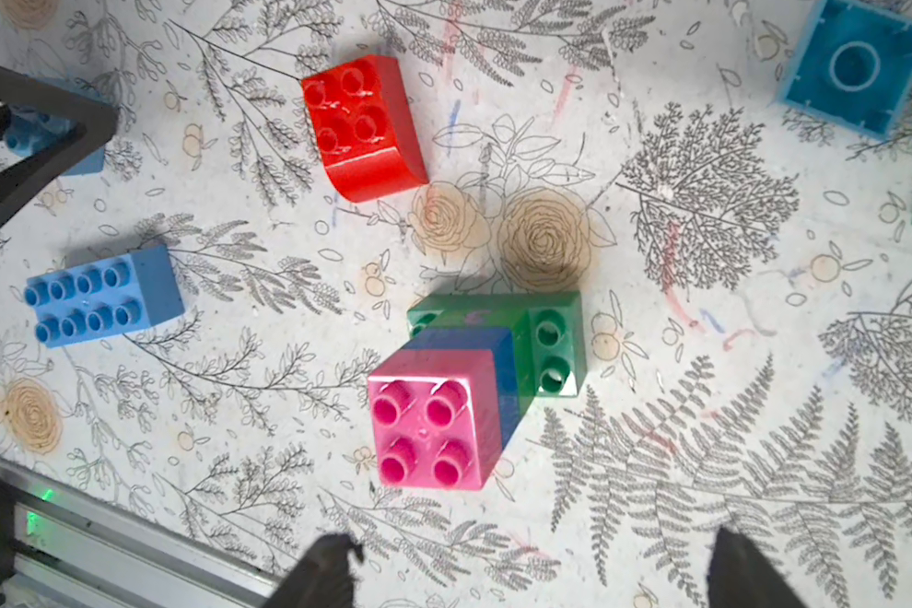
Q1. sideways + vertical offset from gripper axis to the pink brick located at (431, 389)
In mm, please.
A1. You'd move 28 mm to the left and 28 mm down.

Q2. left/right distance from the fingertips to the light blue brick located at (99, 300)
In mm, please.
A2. Looks like 191 mm to the left.

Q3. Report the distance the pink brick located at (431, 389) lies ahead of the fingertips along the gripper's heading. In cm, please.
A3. Approx. 7.0 cm.

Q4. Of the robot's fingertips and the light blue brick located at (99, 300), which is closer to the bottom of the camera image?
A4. The robot's fingertips are closer to the bottom edge than the light blue brick located at (99, 300).

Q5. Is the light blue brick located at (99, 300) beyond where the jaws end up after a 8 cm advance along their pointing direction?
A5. Yes

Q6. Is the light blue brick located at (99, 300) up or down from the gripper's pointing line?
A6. Go down.

